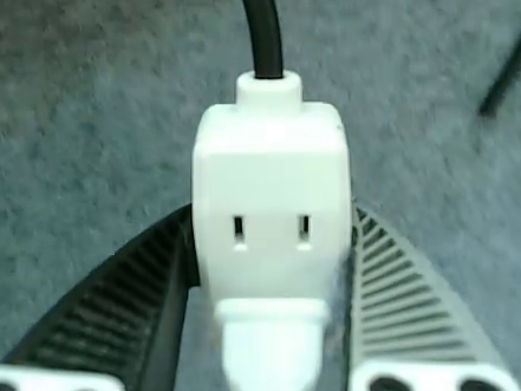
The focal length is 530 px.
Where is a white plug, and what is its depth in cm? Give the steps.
Pixel: (272, 186)
Edges: (196, 248), (347, 248)
Apparent span = 347 - 196 = 151 px
Physical span ≈ 3.3 cm
Depth = focal length × physical span / apparent span = 530 × 3.3 / 151 = 11.6 cm
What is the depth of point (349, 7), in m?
0.213
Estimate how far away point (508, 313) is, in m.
0.186
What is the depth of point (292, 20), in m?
0.215
